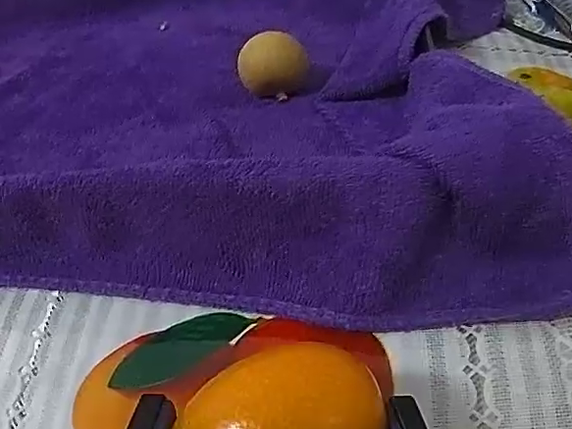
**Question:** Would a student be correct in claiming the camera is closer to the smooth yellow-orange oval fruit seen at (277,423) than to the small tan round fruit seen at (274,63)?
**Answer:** yes

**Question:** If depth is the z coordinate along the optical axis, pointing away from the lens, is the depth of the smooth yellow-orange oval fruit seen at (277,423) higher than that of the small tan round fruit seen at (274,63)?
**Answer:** no

